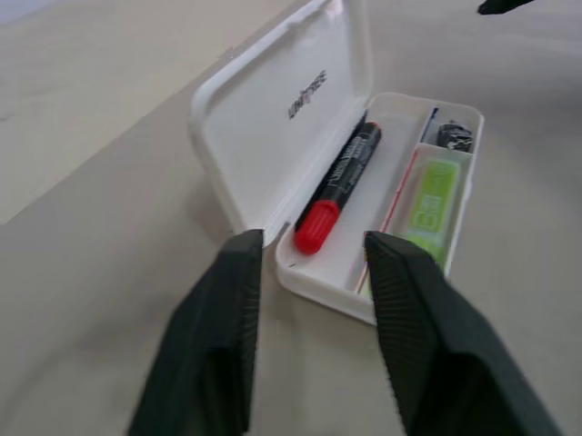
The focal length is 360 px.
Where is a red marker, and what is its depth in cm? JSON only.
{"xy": [322, 217], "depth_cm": 20.0}
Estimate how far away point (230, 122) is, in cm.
15.5
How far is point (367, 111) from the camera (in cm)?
27.6
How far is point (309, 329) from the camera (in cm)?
17.2
